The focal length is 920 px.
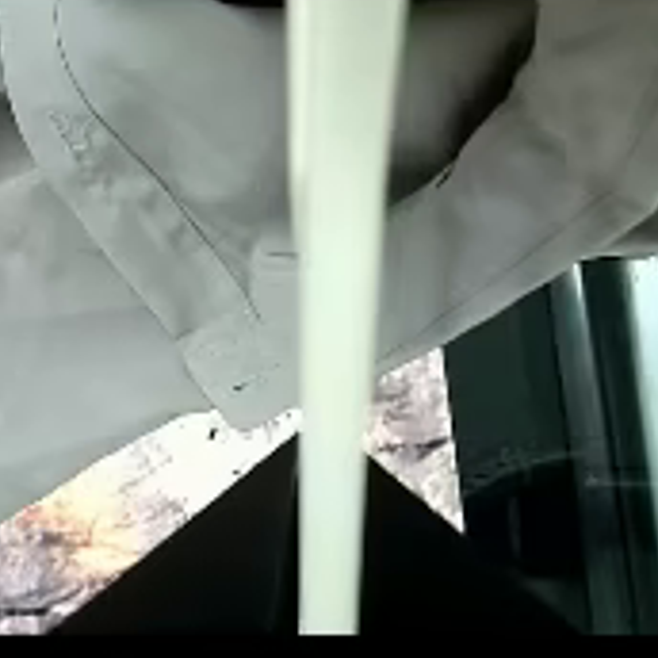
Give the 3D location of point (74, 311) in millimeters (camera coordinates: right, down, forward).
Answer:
(-76, -5, 272)

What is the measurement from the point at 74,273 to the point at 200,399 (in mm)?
55

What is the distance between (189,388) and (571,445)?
14.0 centimetres

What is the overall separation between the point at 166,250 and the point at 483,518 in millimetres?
143

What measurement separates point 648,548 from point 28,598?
0.21 meters

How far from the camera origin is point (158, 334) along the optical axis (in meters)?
0.28

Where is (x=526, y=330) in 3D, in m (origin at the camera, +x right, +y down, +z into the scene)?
(0.070, 0.001, 0.329)

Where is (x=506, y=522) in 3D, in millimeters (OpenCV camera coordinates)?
(61, 67, 320)

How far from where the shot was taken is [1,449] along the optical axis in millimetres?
266

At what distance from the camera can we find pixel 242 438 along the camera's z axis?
0.30 m

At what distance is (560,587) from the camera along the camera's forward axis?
32.5cm

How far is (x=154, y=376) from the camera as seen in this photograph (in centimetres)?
28.1

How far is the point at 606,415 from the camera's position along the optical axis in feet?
1.10

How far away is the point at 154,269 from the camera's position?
10.62 inches

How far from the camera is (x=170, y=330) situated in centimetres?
27.6

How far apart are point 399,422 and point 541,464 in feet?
0.18

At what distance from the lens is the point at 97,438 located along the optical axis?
276 millimetres
